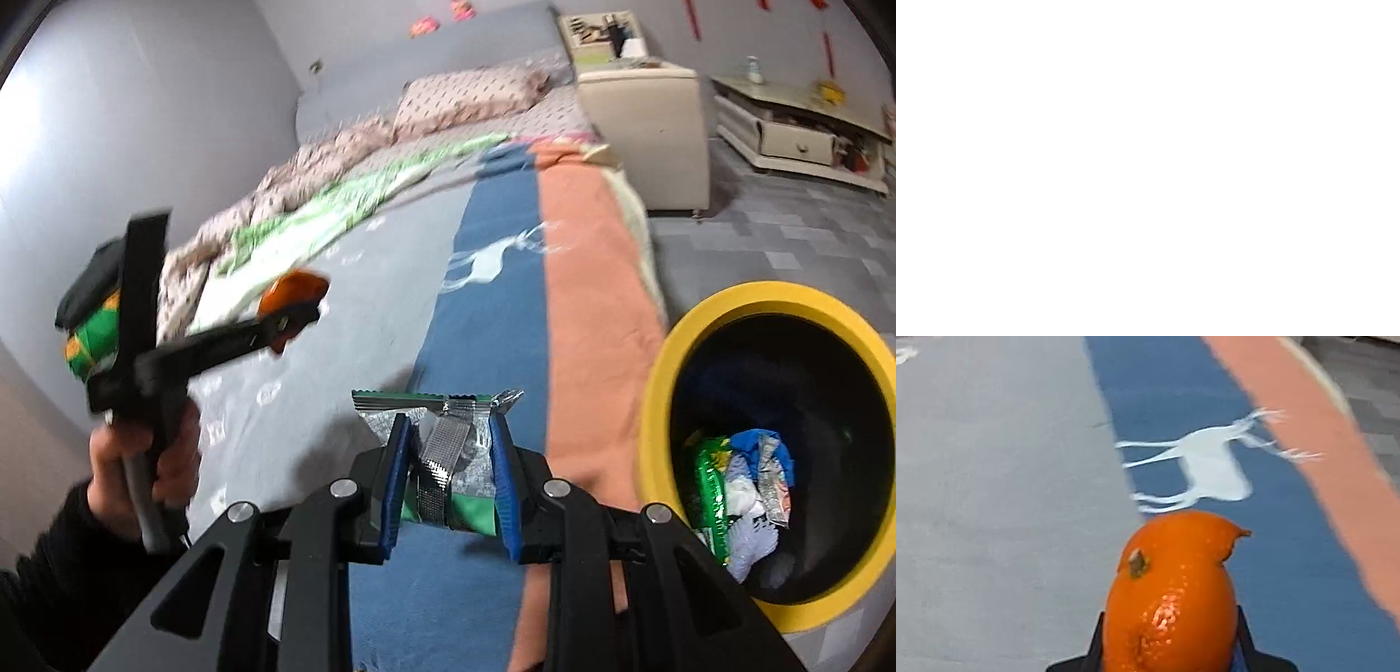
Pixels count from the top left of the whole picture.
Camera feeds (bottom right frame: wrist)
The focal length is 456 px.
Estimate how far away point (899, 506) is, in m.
0.29
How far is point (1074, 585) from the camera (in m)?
0.27
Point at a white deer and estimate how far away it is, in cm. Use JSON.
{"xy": [1205, 469], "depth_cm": 33.9}
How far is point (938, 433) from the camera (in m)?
0.35
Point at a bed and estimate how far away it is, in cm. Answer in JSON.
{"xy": [910, 469], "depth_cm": 32.1}
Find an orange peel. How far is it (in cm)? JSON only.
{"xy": [1169, 646], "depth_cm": 8.6}
